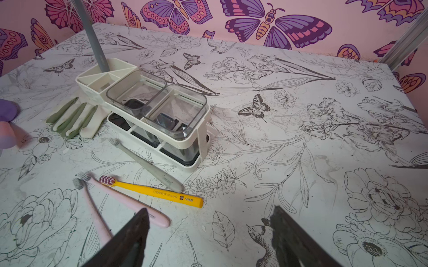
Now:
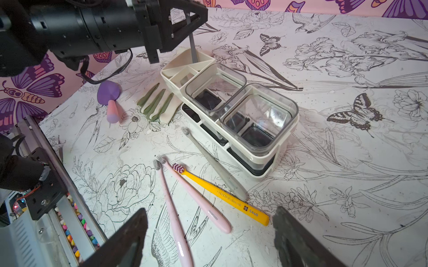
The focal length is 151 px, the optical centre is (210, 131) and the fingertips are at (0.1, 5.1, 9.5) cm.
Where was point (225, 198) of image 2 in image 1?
[161, 196]
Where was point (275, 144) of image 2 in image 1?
[193, 129]
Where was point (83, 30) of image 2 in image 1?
out of view
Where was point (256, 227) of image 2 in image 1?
[193, 212]
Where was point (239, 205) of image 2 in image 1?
[175, 197]
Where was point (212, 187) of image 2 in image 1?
[148, 188]
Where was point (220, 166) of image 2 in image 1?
[154, 167]
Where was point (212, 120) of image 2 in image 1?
[137, 119]
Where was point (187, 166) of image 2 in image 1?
[119, 176]
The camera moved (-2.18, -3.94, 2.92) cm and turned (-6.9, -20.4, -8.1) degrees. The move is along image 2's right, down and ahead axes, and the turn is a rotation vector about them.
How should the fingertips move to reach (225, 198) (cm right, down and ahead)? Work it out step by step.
Match in image 1: (161, 196)
Lens distortion: small
With the camera's turn undone = (161, 196) rotated by (6.9, 20.4, 8.1) degrees = (211, 169)
Shift in y = 169 - 198 = -29 px
Pixels from centre = 169 - 131 = 38 px
Depth = (focal length × move down - pixels from centre × move ahead) / shift = (151 × (-3.94) - 38 × 2.92) / (-29) = (-594.94 - 110.96) / (-29) = -705.9 / (-29) = 24.3 cm
Right of the camera ≈ 2.4 cm
Down from the camera ≈ 10.2 cm
Offset = (right, down, depth) - fingertips = (2.4, 10.2, 24.3) - (0.1, 5.1, 9.5) = (2.3, 5.1, 14.8) cm
Would the fingertips close on that exact spot? no
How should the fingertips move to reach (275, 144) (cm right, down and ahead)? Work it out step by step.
Match in image 1: (193, 129)
Lens distortion: small
With the camera's turn undone = (193, 129) rotated by (6.9, 20.4, 8.1) degrees = (249, 112)
Shift in y = 112 - 144 = -32 px
Pixels from centre = 112 - 131 = -19 px
Depth = (focal length × move down - pixels from centre × move ahead) / shift = (151 × (-3.94) - (-19) × 2.92) / (-32) = (-594.94 - (-55.48)) / (-32) = -539.46 / (-32) = 16.9 cm
Right of the camera = (x - centre x) × depth / focal length = (275 - 210) × 16.9 / 151 = 7.3 cm
Down from the camera = (y - centre y) × depth / focal length = (144 - 131) × 16.9 / 151 = 1.5 cm
Offset = (right, down, depth) - fingertips = (7.3, 1.5, 16.9) - (0.1, 5.1, 9.5) = (7.2, -3.6, 7.4) cm
Would the fingertips close on that exact spot? no
